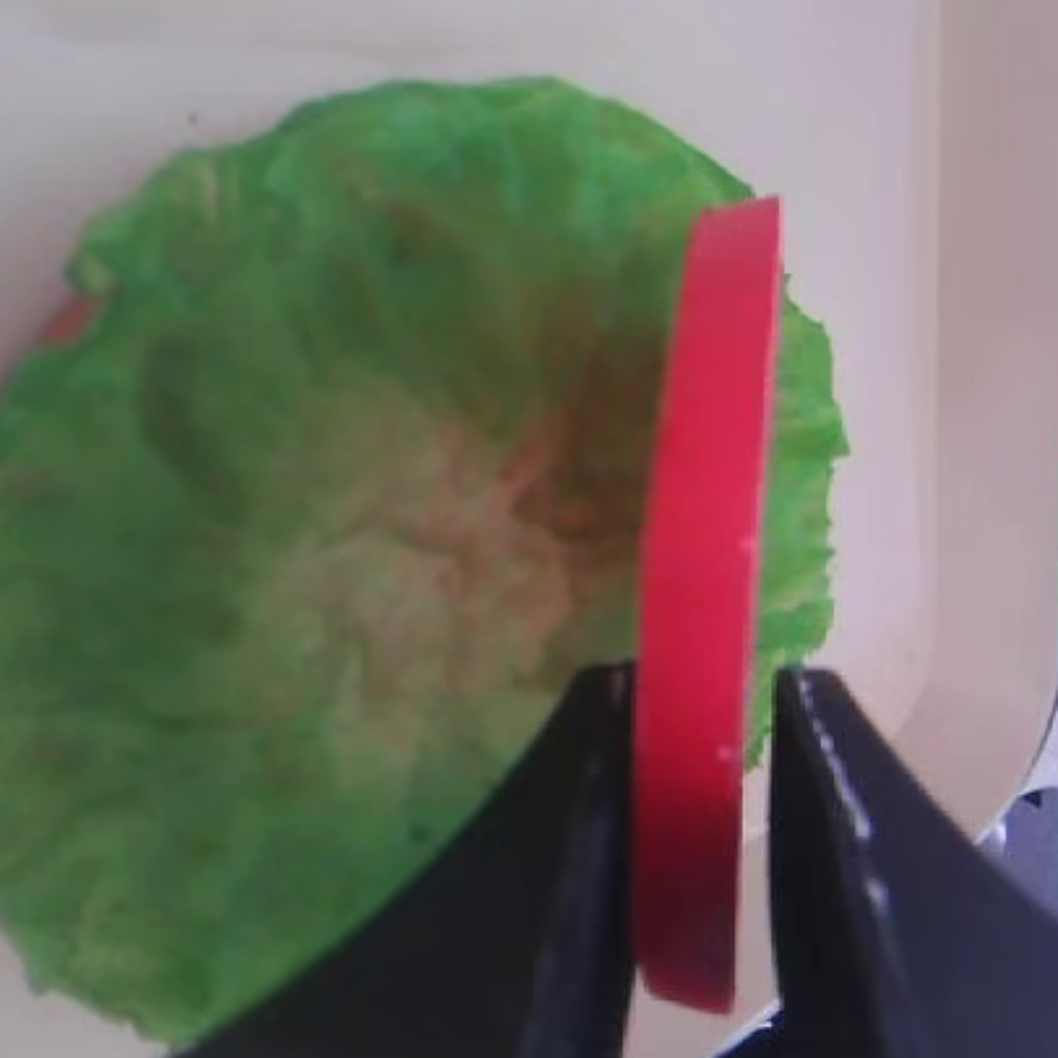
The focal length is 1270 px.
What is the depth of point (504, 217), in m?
0.139
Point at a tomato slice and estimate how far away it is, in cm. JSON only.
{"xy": [707, 642], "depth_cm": 9.1}
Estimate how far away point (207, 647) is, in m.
0.135
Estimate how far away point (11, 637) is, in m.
0.121
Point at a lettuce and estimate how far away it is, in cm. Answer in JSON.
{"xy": [314, 613], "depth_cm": 14.2}
